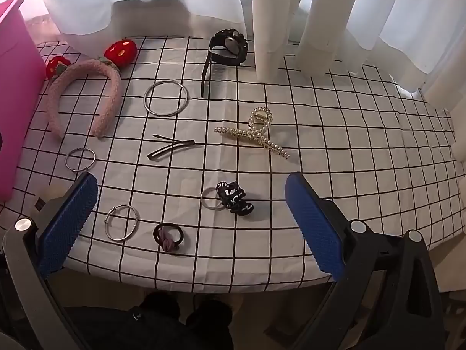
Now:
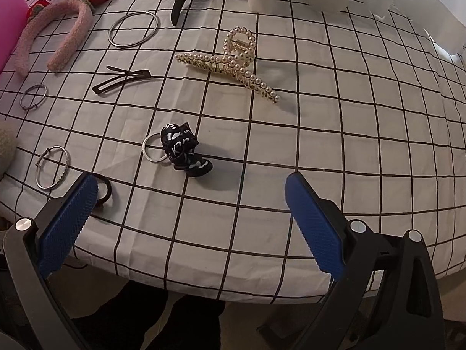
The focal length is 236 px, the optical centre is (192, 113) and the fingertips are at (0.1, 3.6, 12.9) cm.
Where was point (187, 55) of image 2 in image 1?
[222, 127]
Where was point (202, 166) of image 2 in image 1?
[249, 208]
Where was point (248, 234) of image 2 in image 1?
[280, 245]
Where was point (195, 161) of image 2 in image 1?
[244, 206]
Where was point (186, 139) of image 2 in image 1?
[240, 194]
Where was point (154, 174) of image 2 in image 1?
[213, 217]
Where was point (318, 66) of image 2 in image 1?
[311, 126]
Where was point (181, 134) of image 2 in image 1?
[236, 190]
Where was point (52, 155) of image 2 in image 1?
[118, 212]
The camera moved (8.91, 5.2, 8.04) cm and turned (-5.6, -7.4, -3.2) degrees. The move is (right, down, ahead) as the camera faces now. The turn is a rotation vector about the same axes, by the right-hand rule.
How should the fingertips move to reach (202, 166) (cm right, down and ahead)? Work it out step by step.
In image 1: (249, 208)
Lens distortion: too large to triangulate
Estimated depth ≈ 18.0 cm
Right of the camera = (x - centre x) * depth / focal length = (202 - 192) * 18.0 / 236 = 0.8 cm
Down from the camera = (y - centre y) * depth / focal length = (166 - 113) * 18.0 / 236 = 4.0 cm
From the fingertips = (right, down, depth) - fingertips = (0.8, 4.0, 18.0) - (0.1, 3.6, 12.9) = (0.7, 0.4, 5.1) cm
Would closing now pinch that exact spot? no
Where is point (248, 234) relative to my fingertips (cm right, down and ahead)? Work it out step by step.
In image 1: (280, 245)
Lens distortion: too large to triangulate
Estimated depth ≈ 16.6 cm
Right of the camera ≈ 4.5 cm
Down from the camera ≈ 9.6 cm
From the fingertips = (right, down, depth) - fingertips = (4.5, 9.6, 16.6) - (0.1, 3.6, 12.9) = (4.4, 6.0, 3.7) cm
Would closing now pinch that exact spot? no
